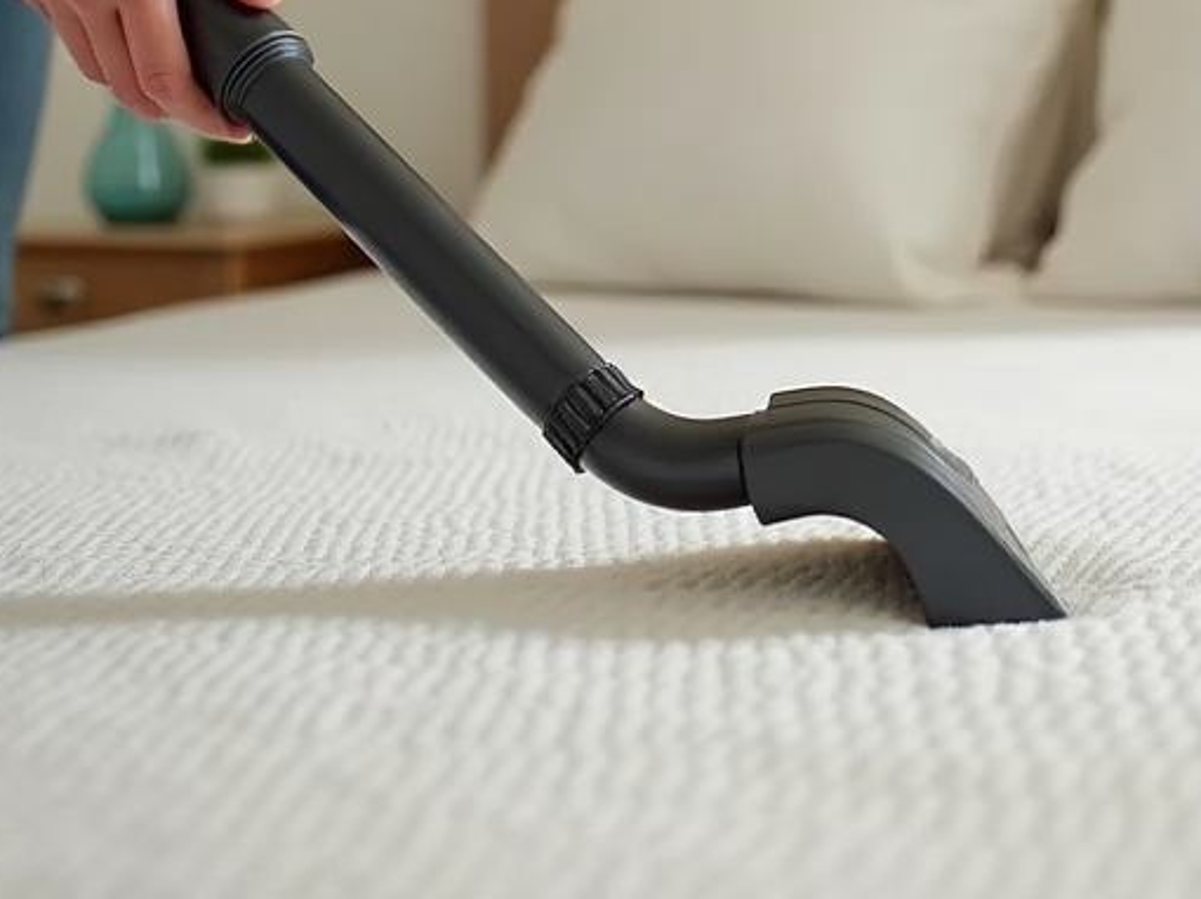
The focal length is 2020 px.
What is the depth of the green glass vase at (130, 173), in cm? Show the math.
Endpoints: (120, 106), (120, 226)
True span ~ 15.4 cm
Span in pixels = 226 - 106 = 120 px
Depth = focal length * true span / span in pixels = 2020 * 15.4 / 120 = 259.2 cm
